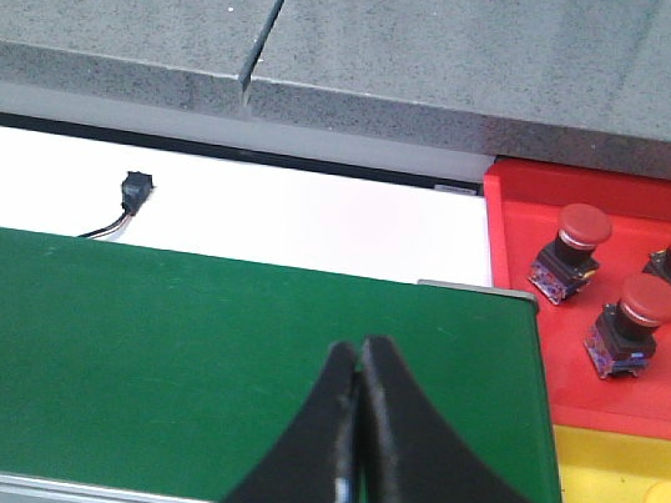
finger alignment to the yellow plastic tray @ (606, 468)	Right: 6.0 inches / down: 8.2 inches
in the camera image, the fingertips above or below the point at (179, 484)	Above
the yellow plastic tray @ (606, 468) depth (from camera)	15.2 inches
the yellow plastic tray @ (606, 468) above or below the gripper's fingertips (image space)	Below
